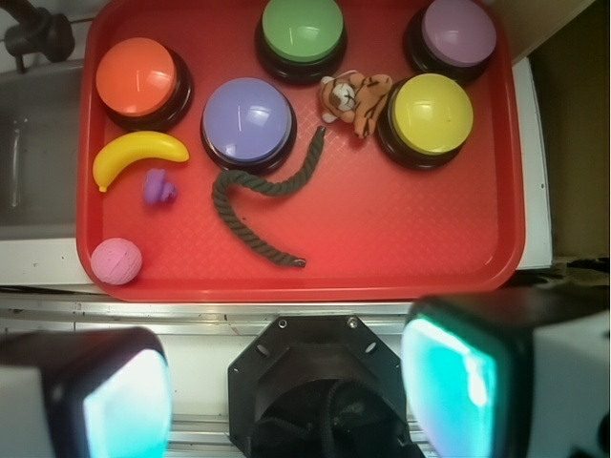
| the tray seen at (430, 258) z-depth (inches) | 11.6 |
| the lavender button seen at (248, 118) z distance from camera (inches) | 10.2 |
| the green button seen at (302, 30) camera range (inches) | 10.5 |
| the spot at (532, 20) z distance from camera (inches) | 10.2 |
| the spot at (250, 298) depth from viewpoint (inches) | 11.0 |
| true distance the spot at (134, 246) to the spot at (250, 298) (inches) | 4.3 |
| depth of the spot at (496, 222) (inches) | 11.8 |
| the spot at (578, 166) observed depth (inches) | 11.1 |
